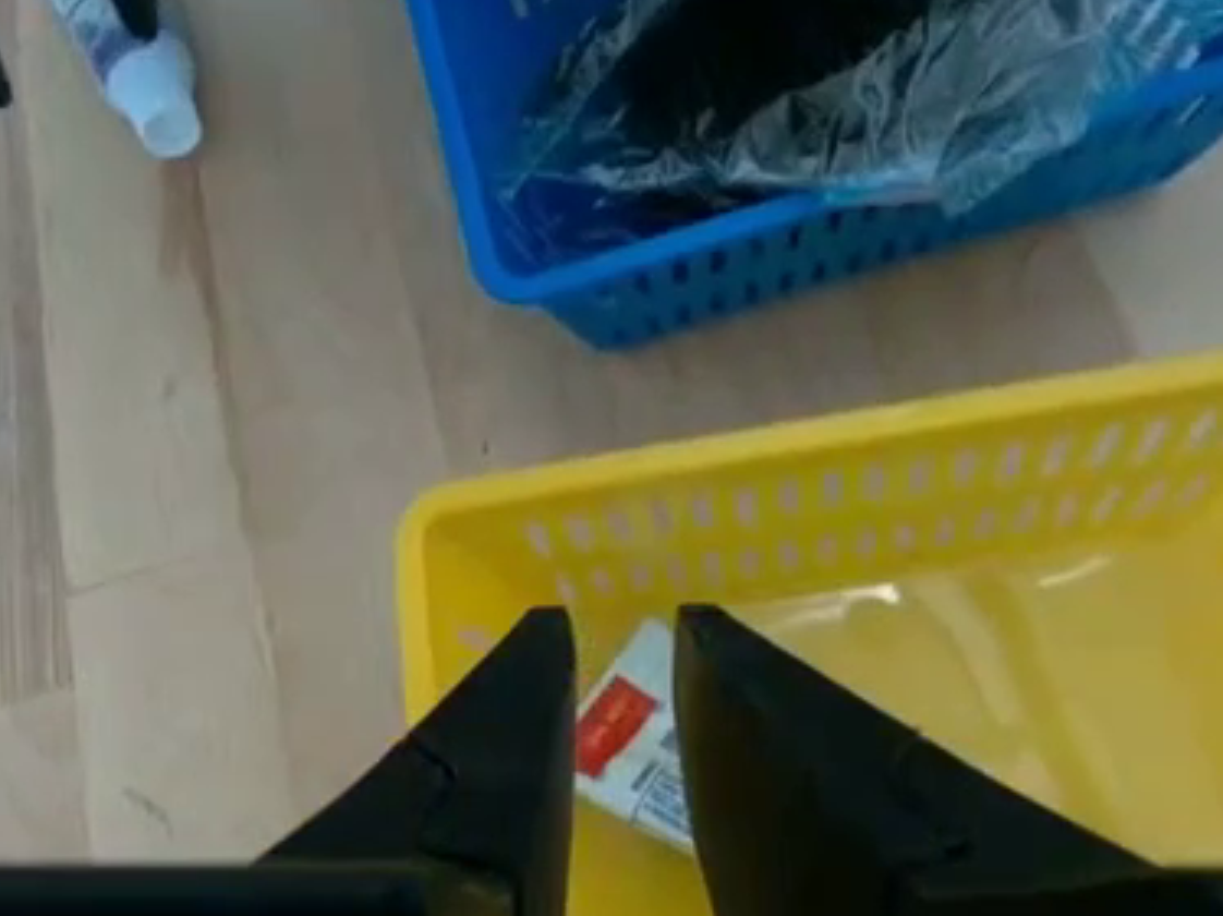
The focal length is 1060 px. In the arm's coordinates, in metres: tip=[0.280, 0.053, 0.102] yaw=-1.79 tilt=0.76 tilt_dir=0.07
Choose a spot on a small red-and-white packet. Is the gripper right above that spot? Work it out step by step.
Small red-and-white packet: at (629, 754)
Where the gripper would land: (709, 746)
Offset right in the image ~ -0.013 m
Offset up in the image ~ -0.003 m
Image right, in the arm's axes = (cos(yaw), sin(yaw)) = (cos(-1.79), sin(-1.79)) = (-0.217, -0.976)
Image up, in the arm's axes = (-sin(yaw), cos(yaw)) = (0.976, -0.217)
Move = offset right * image right + offset up * image up = -0.013 * (-0.217, -0.976) + (-0.003) * (0.976, -0.217) = (0.000, 0.013) m
Target = tip + move = (0.280, 0.053) + (0.000, 0.013) = (0.280, 0.066) m
Distance to move = sqrt(0.000**2 + 0.013**2) = 0.013 m
Lined up (within 0.02 m)? 0.013 < 0.02, so yes
